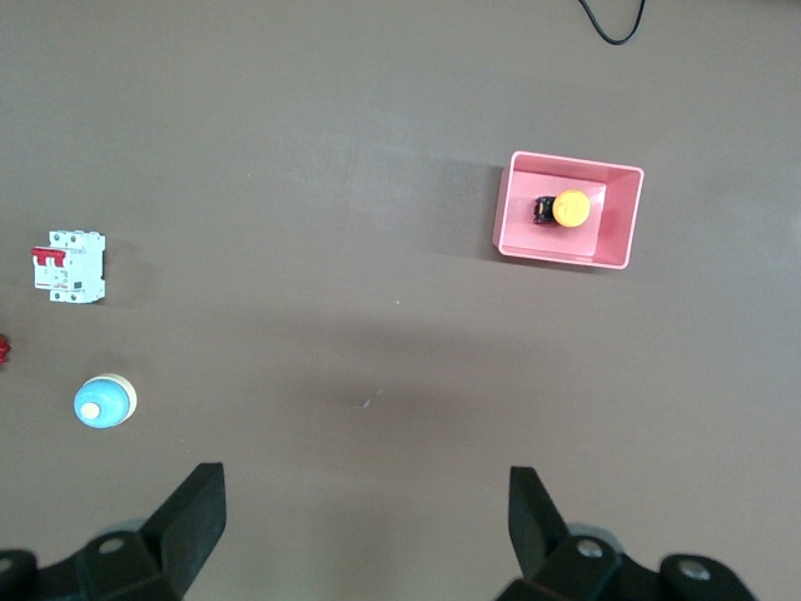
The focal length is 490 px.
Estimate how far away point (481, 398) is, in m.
0.614
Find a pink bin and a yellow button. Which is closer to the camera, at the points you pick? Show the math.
Pink bin: pixel (598, 243), depth ~ 58.4 cm
Yellow button: pixel (571, 205), depth ~ 50.3 cm
Depths: 50.3 < 58.4
Closer: yellow button
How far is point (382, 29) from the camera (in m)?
0.546
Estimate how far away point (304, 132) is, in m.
0.560
